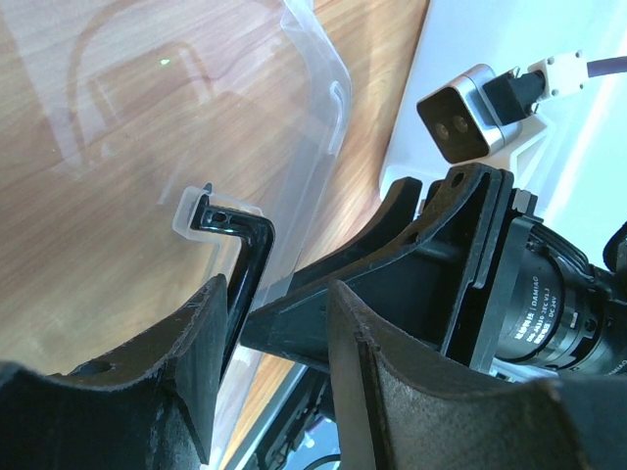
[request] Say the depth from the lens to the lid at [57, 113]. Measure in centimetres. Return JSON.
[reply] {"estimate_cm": 10.0}
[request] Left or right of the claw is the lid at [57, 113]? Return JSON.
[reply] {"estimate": "left"}
